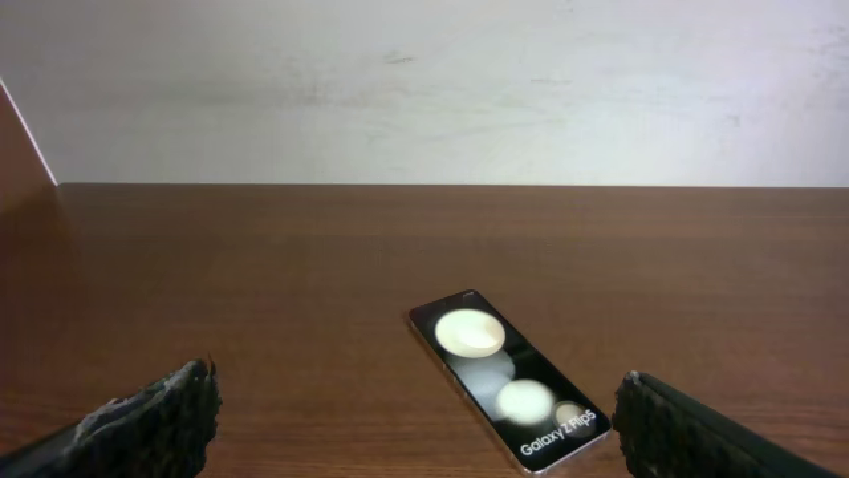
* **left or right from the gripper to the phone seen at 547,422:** right
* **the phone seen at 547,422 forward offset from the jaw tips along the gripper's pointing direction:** 13.0 cm
